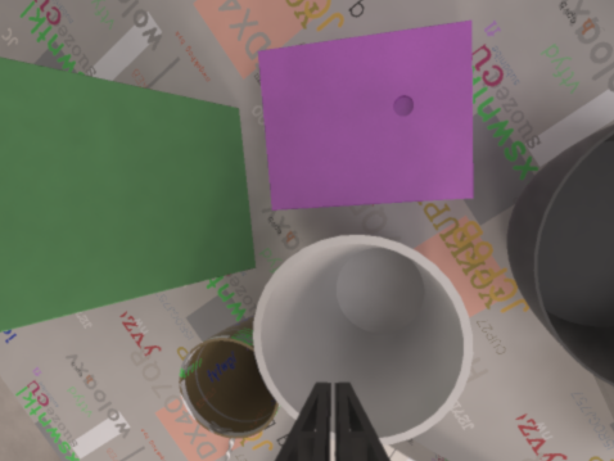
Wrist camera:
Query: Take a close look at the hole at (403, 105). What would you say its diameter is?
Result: 0.3 in
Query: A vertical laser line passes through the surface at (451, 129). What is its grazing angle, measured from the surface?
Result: 90°
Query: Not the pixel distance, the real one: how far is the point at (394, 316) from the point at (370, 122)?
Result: 4.1 in
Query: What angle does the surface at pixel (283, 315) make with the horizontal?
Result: 82°
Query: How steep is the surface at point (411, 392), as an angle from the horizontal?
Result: 82°
